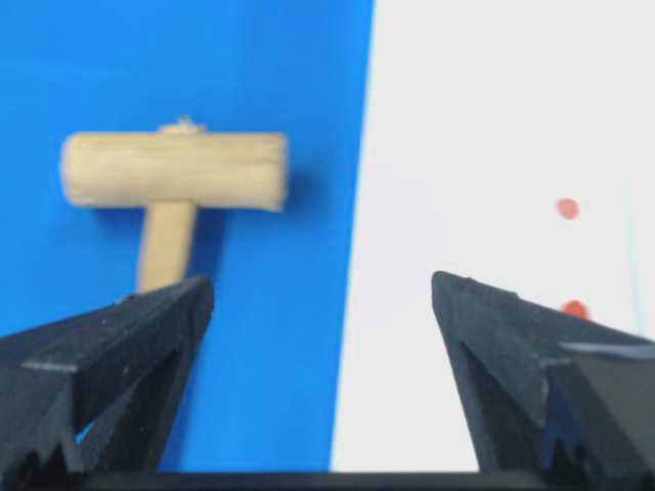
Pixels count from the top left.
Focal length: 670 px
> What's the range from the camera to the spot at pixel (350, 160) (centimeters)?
The depth is 40.2 centimetres.
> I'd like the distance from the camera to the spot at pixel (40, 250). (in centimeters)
The spot at pixel (40, 250) sits about 37.9 centimetres away.
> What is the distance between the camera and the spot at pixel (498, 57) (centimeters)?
43.3 centimetres or so.
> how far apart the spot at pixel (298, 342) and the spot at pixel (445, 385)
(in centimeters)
I get 7.9 centimetres.
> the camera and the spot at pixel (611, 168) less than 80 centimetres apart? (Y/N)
Y
